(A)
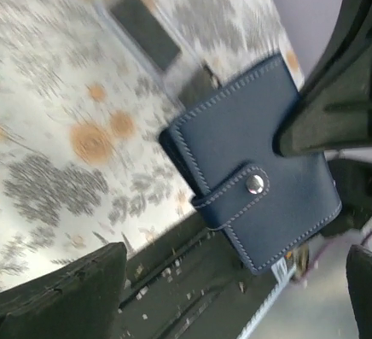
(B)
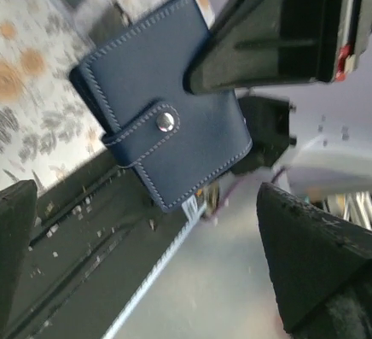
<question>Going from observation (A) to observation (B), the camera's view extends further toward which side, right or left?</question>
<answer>right</answer>
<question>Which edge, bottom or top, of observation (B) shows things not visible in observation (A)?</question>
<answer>bottom</answer>
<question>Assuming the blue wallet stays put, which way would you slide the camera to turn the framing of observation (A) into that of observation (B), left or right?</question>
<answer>right</answer>
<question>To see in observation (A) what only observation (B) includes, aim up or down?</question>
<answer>down</answer>
